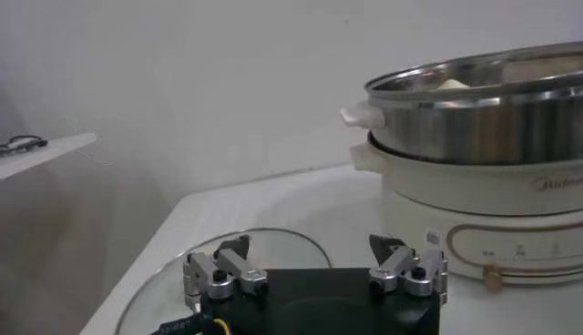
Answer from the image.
From where the picture was taken, the surface at (446, 56) is about 67.4cm away.
From where the picture was taken, the surface at (540, 88) is about 23.7cm away.
The actual distance between the surface at (195, 230) and the surface at (414, 148) is close to 43.6cm.
In the comparison between the surface at (227, 137) and the surface at (195, 230), the closer to the camera is the surface at (195, 230).
